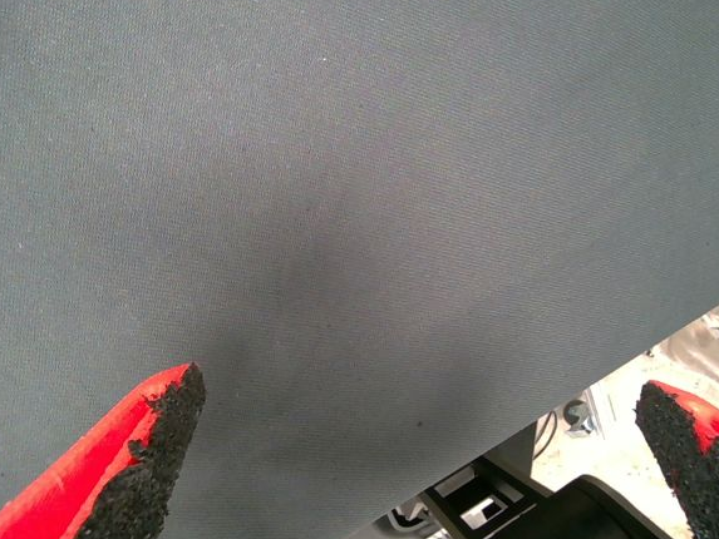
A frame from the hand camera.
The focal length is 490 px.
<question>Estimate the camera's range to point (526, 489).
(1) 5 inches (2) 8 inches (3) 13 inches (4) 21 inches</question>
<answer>4</answer>
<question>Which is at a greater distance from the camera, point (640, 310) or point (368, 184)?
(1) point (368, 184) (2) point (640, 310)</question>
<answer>2</answer>
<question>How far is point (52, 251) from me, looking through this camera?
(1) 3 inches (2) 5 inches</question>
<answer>2</answer>
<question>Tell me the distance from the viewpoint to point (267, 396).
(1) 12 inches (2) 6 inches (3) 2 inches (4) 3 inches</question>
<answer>2</answer>
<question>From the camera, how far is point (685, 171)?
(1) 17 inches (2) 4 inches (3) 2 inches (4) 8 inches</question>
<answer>4</answer>
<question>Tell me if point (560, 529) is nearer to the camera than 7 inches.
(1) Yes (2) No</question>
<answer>2</answer>
